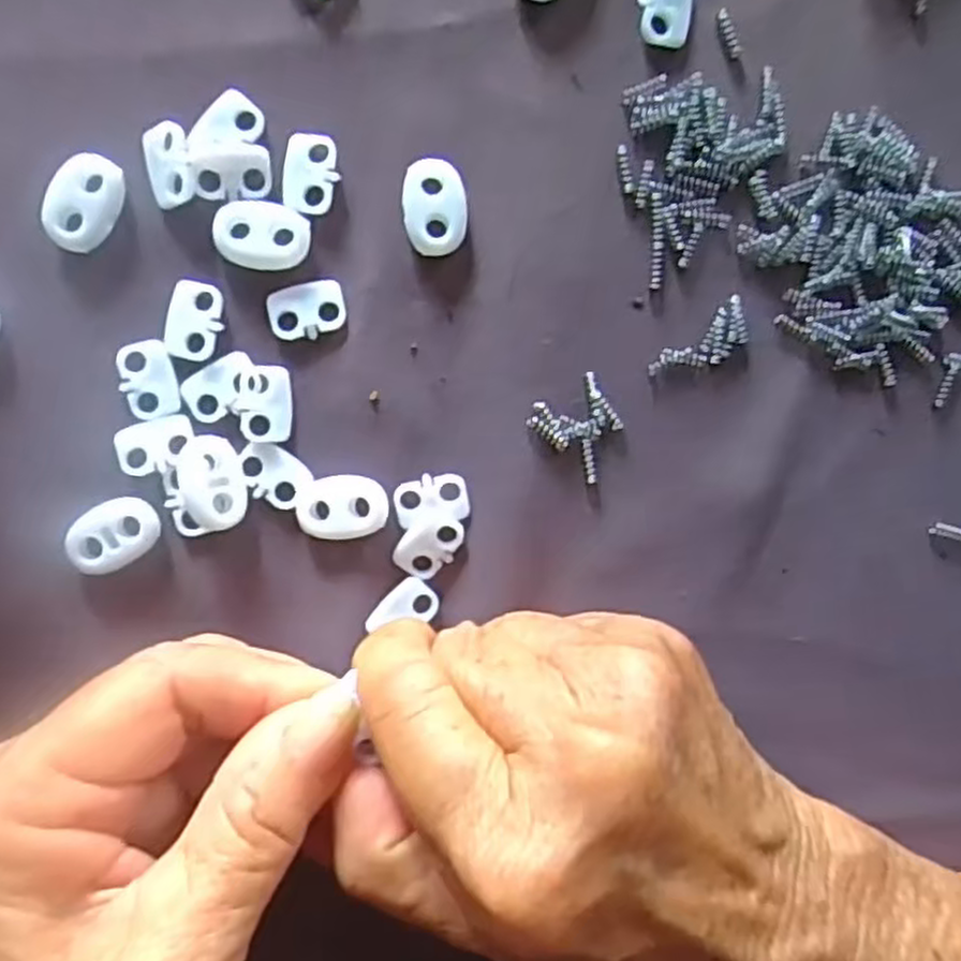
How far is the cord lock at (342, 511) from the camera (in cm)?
20.1
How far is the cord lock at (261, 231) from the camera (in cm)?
19.7
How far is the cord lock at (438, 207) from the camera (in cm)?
20.1
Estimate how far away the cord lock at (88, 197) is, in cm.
19.3
